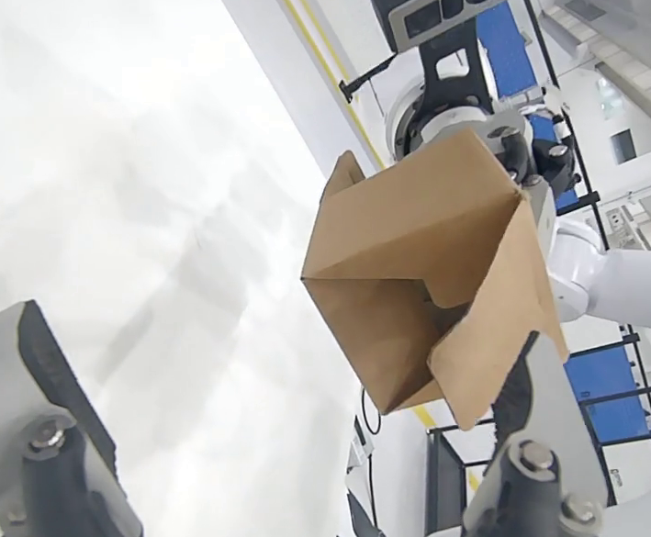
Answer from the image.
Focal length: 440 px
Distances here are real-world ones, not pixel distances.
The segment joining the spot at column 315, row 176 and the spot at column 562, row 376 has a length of 60.3 centimeters.
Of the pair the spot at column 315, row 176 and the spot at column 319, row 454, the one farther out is the spot at column 315, row 176.
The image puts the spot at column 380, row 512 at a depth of 161.4 centimeters.
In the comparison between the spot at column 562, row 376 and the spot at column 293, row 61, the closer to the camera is the spot at column 562, row 376.
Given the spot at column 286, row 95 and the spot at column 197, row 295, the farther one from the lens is the spot at column 286, row 95.
